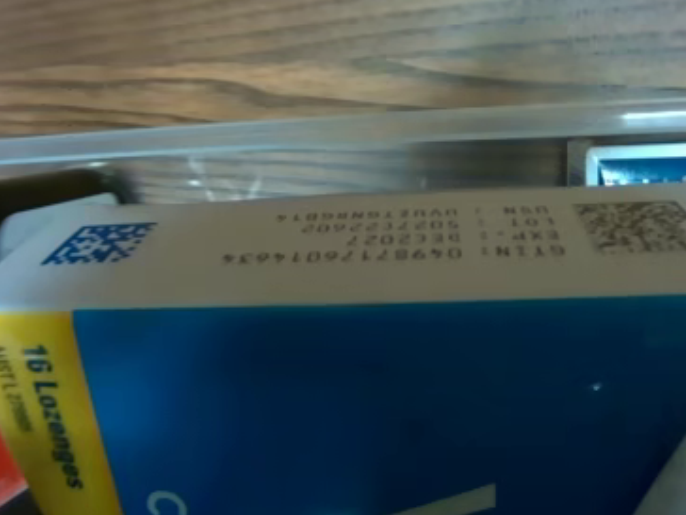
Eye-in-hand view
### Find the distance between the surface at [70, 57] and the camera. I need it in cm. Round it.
The surface at [70, 57] sits about 25 centimetres away.

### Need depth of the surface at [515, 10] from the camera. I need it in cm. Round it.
Estimated at 20 centimetres.

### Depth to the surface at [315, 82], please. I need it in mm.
Roughly 221 millimetres from the viewpoint.

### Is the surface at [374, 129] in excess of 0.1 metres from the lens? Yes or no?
Yes.

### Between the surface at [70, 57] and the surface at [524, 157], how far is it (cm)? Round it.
approx 18 centimetres

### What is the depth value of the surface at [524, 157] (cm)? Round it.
21 centimetres.

